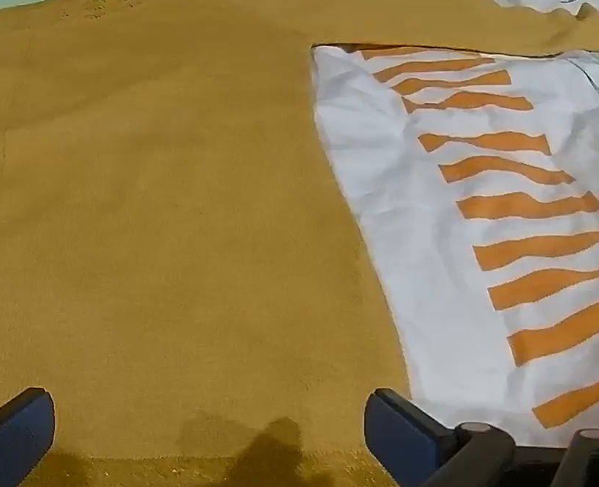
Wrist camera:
Question: How far into the scene is the surface at <570, 183>, counting from the camera?
Answer: 29.6 centimeters

Question: how far away is the surface at <239, 291> from the camera in this shot
Answer: 22.7 centimeters

Question: Say the depth of the surface at <486, 248>.
Answer: 26.3 centimeters

Question: Is the surface at <355, 179> further away from the camera than the surface at <597, 29>?
Answer: nope

Question: what is distance of the surface at <253, 327> to the camera
Answer: 21.5 centimeters

Question: What is the distance between the camera and the surface at <354, 412>?
Answer: 19.4 centimeters

